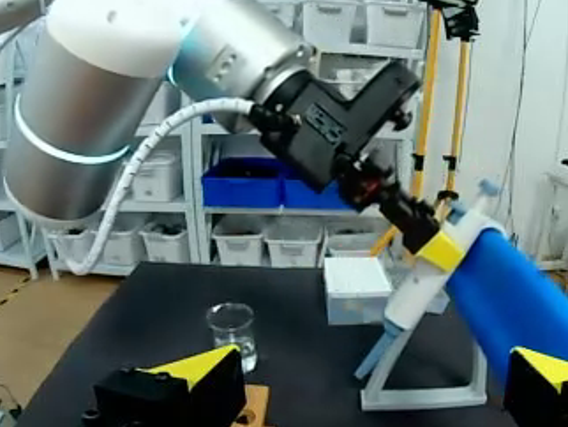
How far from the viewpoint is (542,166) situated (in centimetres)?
224.1

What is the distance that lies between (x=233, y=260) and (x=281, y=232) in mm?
325

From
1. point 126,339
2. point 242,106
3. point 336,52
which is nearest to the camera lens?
point 242,106

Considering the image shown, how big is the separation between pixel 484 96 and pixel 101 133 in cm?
250.2

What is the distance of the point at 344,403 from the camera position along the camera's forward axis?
0.427 m

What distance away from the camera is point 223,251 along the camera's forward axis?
209.1cm

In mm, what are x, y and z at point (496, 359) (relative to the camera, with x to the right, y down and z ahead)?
(127, 92, 190)

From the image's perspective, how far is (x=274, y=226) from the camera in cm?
224.4

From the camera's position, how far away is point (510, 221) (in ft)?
7.804

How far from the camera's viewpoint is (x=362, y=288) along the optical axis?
1.914 feet

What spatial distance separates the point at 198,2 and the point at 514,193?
8.835 ft

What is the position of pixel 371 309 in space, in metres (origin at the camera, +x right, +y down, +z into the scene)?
(0.139, 0.158, 0.583)

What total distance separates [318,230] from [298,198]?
15.74 inches

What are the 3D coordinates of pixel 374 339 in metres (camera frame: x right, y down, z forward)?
(0.136, 0.198, 0.548)

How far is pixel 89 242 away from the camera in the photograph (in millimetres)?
2157

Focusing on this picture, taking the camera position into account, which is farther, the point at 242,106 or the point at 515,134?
the point at 515,134

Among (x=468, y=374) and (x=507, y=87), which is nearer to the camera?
(x=468, y=374)

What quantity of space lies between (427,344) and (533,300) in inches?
15.26

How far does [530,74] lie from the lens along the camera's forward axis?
205.7 cm

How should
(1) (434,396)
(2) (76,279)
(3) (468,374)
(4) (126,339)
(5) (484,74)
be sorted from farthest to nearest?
(2) (76,279), (5) (484,74), (4) (126,339), (3) (468,374), (1) (434,396)

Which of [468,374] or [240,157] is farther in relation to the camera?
[240,157]

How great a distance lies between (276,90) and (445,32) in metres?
2.238

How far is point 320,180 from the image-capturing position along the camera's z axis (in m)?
0.267
